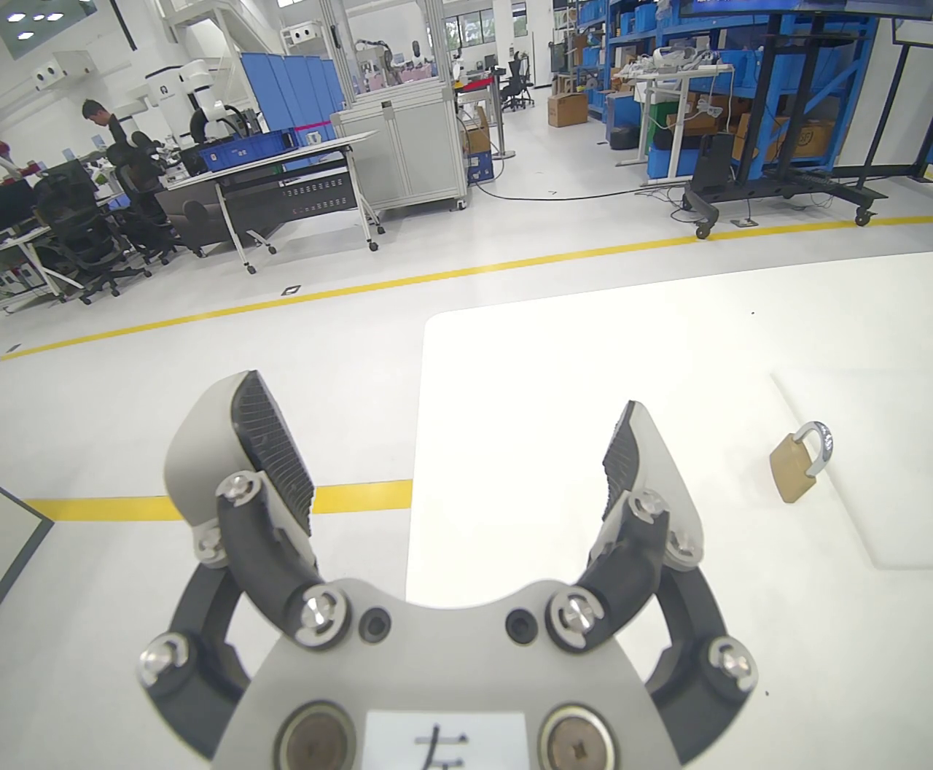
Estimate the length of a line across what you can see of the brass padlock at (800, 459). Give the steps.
Physical size ≈ 3.4 cm
Edges: (780, 442), (817, 474)
Size in pixels = √((817 - 780)² + (474 - 442)²) = 49 px
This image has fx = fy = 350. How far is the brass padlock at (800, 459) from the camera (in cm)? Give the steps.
Distance = focal length × physical size / size in pixels = 350 × 3.4 / 49 = 24.3 cm
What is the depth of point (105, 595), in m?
1.031
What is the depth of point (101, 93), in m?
4.080
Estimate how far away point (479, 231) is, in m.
2.551
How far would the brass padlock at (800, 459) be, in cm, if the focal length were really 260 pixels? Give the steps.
Distance = focal length × physical size / size in pixels = 260 × 3.4 / 49 = 18.0 cm
